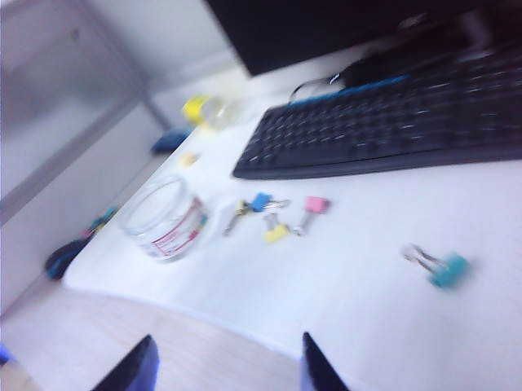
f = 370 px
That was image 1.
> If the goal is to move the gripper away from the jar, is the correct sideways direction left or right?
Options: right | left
right
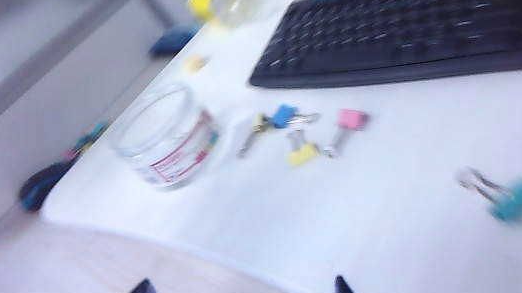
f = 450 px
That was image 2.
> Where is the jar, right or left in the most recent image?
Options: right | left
left
